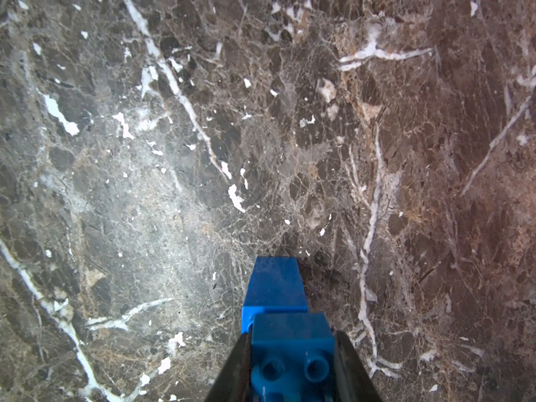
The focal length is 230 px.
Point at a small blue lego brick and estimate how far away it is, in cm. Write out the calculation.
Location: (275, 290)
Edge pixels: (245, 296), (302, 282)
Size in pixels = sqrt((302 - 245)**2 + (296 - 282)**2) = 59 px
Physical size ~ 3.5 cm
Depth = focal length * physical size / size in pixels = 230 * 3.5 / 59 = 13.6 cm
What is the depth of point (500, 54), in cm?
17.5
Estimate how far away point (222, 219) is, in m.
0.179
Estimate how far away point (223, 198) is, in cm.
17.7
